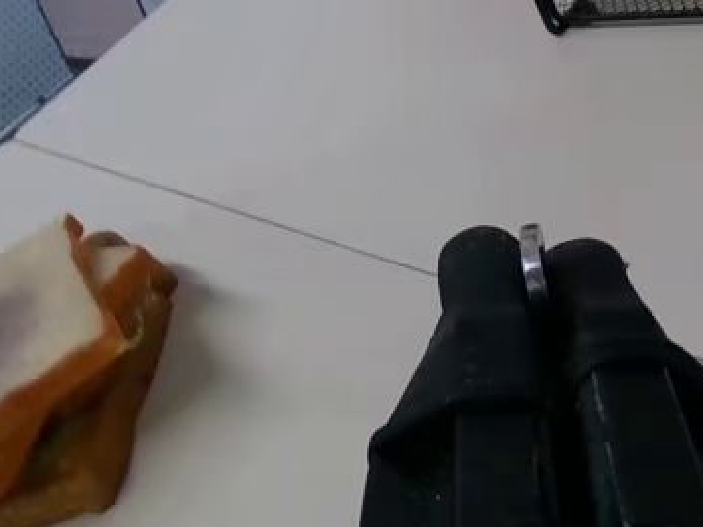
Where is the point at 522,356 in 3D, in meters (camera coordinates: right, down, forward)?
(0.016, 0.009, 0.071)

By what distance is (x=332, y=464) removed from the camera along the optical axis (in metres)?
0.266

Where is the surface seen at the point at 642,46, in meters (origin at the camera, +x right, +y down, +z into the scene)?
(0.130, -0.097, 0.327)

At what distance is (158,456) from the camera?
0.317 metres

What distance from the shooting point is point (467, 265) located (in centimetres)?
9.0

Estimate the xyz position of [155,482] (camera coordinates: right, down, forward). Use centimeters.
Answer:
(-7.3, 8.3, 30.8)

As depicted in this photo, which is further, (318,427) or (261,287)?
(261,287)

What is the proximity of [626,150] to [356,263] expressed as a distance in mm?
121

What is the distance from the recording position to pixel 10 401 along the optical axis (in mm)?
291

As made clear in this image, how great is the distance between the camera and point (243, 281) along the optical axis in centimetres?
36.7

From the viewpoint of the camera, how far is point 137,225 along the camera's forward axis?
1.510 feet

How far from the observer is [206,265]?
1.289 ft

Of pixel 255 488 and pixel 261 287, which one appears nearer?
pixel 255 488

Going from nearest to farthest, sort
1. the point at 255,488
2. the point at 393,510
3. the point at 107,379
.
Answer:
the point at 393,510 < the point at 255,488 < the point at 107,379

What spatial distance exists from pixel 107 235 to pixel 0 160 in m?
0.344

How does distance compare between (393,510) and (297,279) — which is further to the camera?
(297,279)

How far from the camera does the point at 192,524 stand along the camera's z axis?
11.13 inches

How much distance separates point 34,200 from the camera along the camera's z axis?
573 mm

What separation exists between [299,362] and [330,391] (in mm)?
25

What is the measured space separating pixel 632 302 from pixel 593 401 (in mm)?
19

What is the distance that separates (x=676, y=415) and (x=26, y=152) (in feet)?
2.166

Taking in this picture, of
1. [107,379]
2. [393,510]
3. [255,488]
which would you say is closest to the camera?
[393,510]
